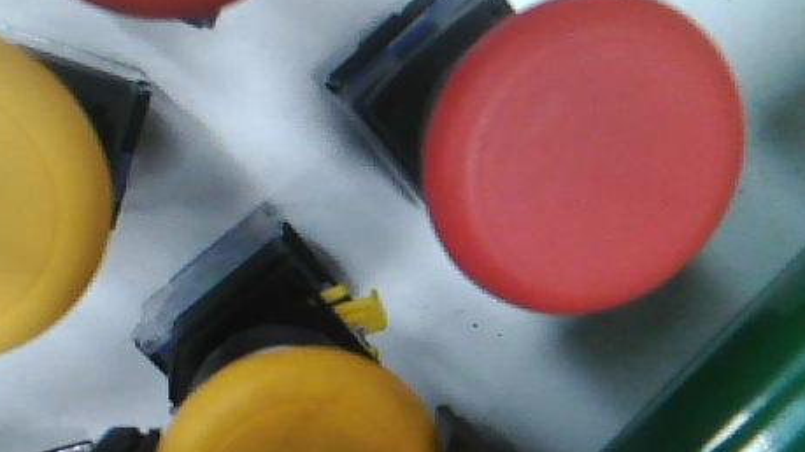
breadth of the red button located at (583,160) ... 3.8 cm
